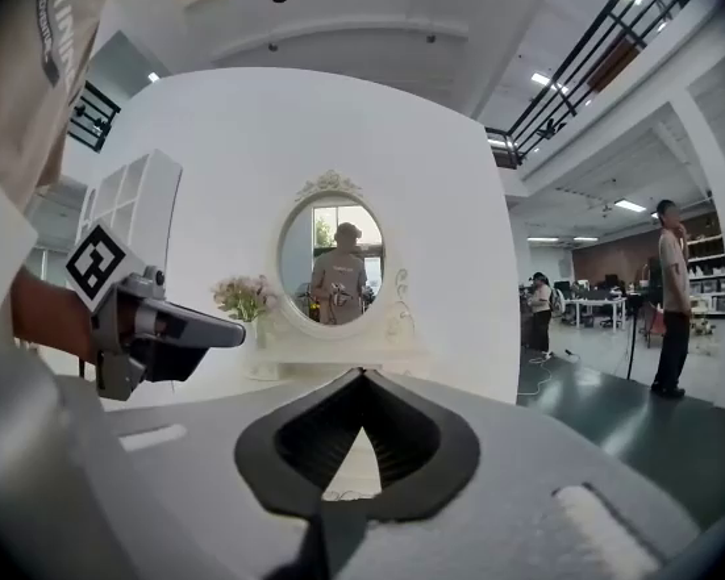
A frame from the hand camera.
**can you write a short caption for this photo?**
a gripper's fisheye view of an ornate oval mirror on a white vanity, with people standing off to the right.

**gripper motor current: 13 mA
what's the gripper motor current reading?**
13 mA

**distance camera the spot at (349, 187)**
around 30.4 in

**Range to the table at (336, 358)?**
around 28.6 in

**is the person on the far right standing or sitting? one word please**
standing

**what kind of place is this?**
it's a big indoor workspace with white walls, desks and an upper level with railings.

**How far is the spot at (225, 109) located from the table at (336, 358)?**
around 63.0 in

